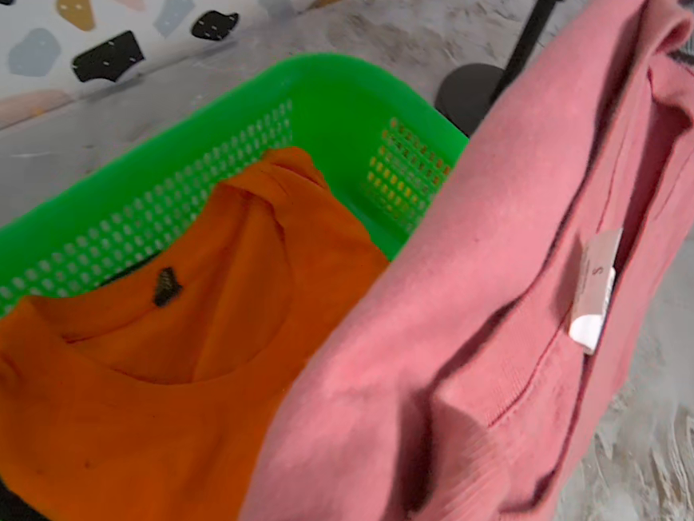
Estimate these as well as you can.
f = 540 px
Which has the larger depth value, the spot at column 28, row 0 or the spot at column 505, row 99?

Between the spot at column 28, row 0 and the spot at column 505, row 99, the more distant from the lens is the spot at column 28, row 0.

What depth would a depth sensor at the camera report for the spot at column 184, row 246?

The distance from the camera to the spot at column 184, row 246 is 33.0 cm.

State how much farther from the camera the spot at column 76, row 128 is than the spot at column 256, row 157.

The camera's distance to the spot at column 76, row 128 is greater than its distance to the spot at column 256, row 157 by 6.2 cm.

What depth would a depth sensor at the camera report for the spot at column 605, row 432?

The distance from the camera to the spot at column 605, row 432 is 39.2 cm.

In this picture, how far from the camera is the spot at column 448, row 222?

The camera sees the spot at column 448, row 222 at a depth of 12.4 cm.

